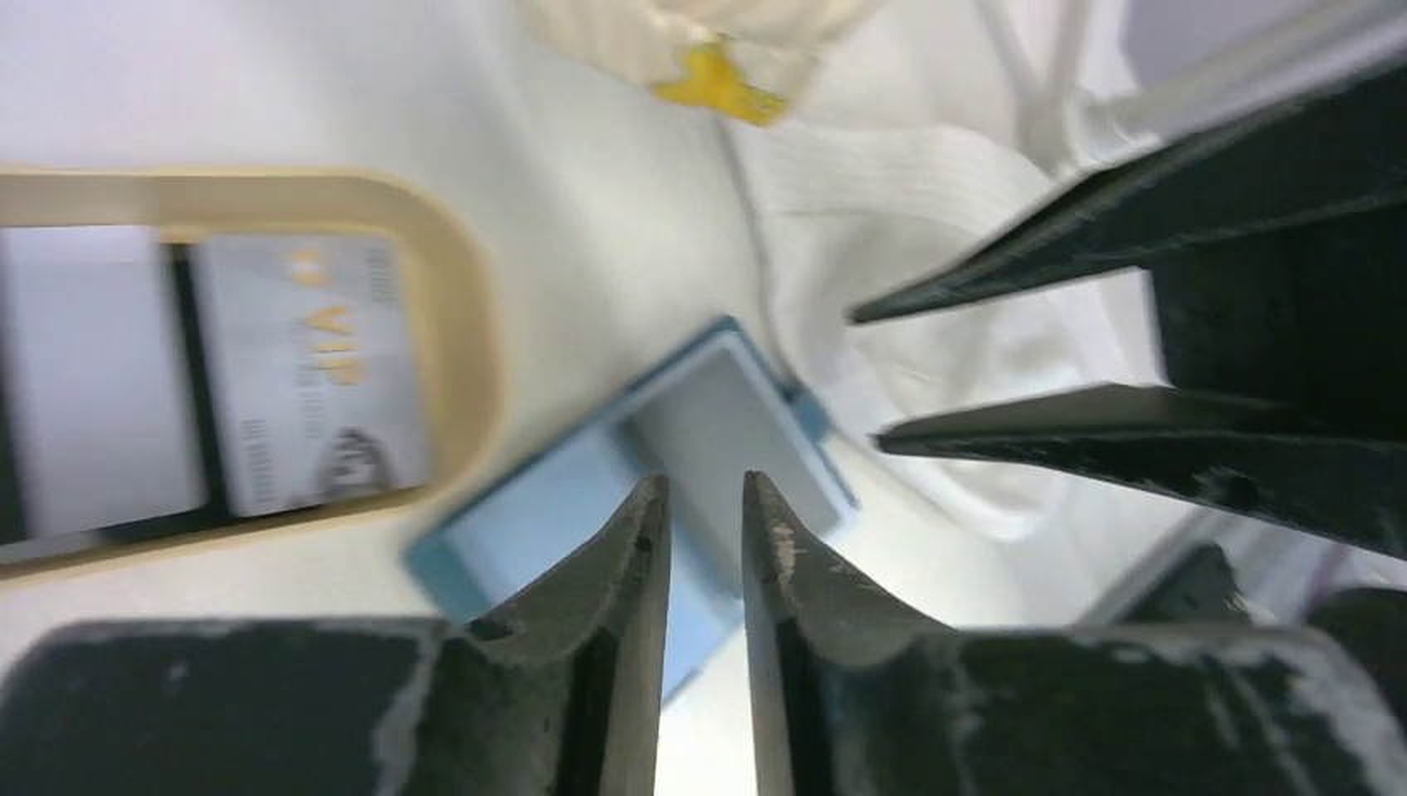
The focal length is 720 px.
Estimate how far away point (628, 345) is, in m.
0.284
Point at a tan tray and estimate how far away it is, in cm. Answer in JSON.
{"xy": [188, 203], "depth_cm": 20.4}
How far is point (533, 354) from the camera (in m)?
0.267
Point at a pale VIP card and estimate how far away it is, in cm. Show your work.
Position in the image: (306, 324)
Endpoints: (290, 236), (333, 501)
Span in pixels = √((333 − 290)² + (501 − 236)²) = 268 px
Actual span ≈ 8.6 cm
Depth = focal length × actual span ÷ span in pixels = 720 × 8.6 ÷ 268 = 23.1 cm
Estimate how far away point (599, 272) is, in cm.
28.4
